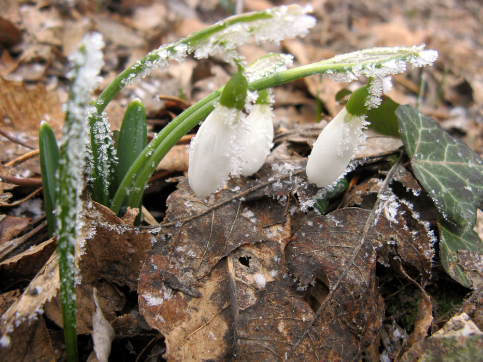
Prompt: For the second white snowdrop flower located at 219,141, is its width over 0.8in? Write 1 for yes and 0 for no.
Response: 0

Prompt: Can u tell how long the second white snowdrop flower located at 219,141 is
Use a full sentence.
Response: Measured along its longest side, the second white snowdrop flower located at 219,141 is about 1.0in.

